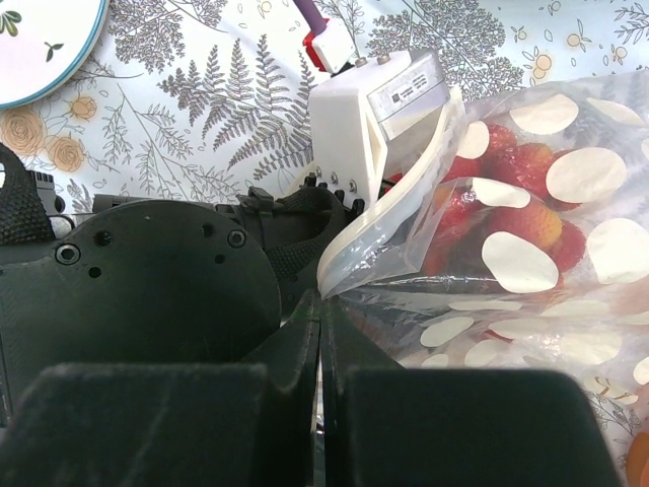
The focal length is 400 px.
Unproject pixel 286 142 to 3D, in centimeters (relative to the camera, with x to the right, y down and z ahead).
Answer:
(-2.9, -8.0, 30.1)

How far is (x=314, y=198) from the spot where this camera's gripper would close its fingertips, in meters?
0.059

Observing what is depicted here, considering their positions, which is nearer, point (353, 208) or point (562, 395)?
point (562, 395)

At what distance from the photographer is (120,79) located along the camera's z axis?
0.303m

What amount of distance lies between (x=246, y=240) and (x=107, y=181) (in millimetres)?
275

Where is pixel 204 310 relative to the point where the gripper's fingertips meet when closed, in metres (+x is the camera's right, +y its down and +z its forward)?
(-0.026, -0.005, -0.059)

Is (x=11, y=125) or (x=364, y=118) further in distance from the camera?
(x=11, y=125)

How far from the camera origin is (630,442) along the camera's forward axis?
316mm

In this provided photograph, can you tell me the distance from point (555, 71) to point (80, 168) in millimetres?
366

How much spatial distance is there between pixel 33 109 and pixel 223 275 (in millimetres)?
323

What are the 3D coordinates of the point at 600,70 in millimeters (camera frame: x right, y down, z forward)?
(194, -125, 277)

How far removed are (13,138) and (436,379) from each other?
1.298 ft

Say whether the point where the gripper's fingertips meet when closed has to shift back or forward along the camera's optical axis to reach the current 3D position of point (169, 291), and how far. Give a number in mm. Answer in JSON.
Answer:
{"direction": "back", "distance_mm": 62}

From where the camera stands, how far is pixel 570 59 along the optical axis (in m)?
0.279

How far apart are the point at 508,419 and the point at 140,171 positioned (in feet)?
1.089

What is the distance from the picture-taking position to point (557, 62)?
0.279 meters

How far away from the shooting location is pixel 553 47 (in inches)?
10.97

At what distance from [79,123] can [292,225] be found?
0.780 ft

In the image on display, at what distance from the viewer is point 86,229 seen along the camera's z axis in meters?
0.084

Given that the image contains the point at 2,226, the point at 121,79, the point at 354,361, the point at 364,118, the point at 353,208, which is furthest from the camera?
the point at 121,79

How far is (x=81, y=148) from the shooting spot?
0.313m

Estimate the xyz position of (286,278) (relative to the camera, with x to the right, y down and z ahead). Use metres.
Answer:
(-0.017, 0.013, 0.172)

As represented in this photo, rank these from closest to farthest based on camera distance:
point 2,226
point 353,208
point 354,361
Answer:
point 354,361 < point 2,226 < point 353,208

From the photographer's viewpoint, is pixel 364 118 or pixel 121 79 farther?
pixel 121 79

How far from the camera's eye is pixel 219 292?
0.301 ft

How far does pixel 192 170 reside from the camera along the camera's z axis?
310mm

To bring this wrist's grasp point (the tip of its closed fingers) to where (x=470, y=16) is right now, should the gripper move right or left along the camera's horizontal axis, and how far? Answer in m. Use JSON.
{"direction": "right", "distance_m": 0.104}
